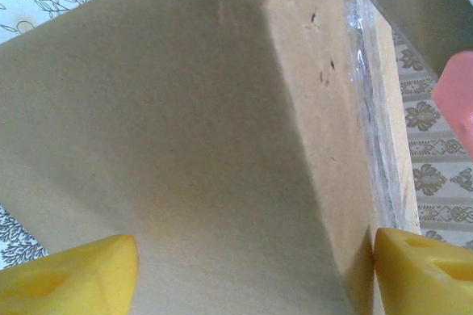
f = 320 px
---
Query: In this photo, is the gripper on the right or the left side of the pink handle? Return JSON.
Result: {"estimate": "left"}
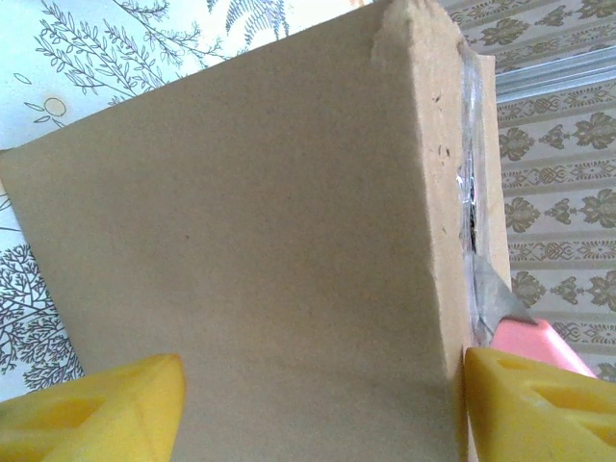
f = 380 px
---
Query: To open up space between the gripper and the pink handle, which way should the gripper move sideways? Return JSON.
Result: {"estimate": "left"}
